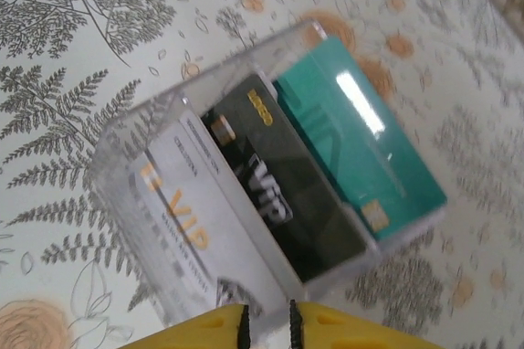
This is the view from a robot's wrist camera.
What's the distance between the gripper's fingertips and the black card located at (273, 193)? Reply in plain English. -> Distance from the fingertips to the black card located at (273, 193): 2.5 inches.
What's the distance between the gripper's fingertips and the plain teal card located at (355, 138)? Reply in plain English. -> Distance from the fingertips to the plain teal card located at (355, 138): 3.4 inches.
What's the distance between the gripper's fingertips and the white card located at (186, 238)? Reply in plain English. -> Distance from the fingertips to the white card located at (186, 238): 2.7 inches.
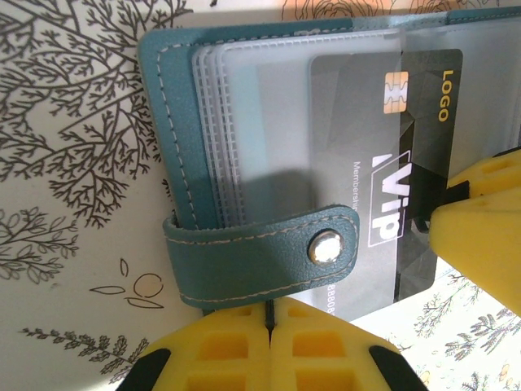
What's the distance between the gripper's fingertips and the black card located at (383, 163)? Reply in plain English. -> Distance from the fingertips to the black card located at (383, 163): 2.2 inches.
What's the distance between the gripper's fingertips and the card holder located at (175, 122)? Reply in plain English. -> Distance from the fingertips to the card holder located at (175, 122): 2.4 inches.
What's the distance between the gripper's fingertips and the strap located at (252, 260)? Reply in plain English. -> Distance from the fingertips to the strap located at (252, 260): 1.1 inches.
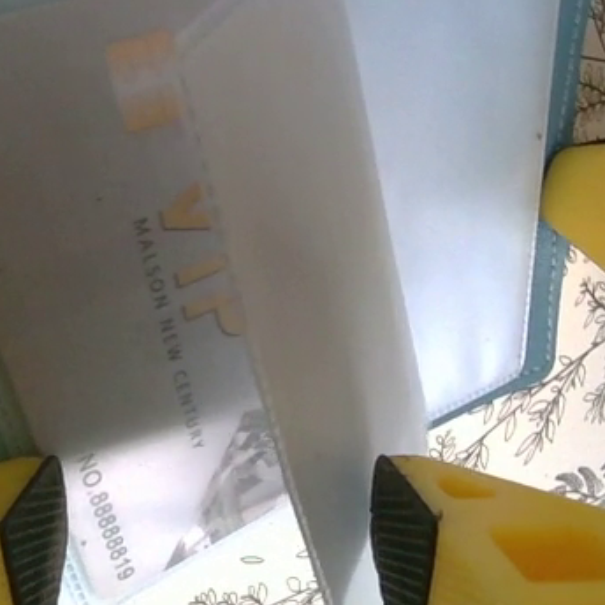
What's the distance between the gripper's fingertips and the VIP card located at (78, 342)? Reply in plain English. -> Distance from the fingertips to the VIP card located at (78, 342): 1.1 inches.
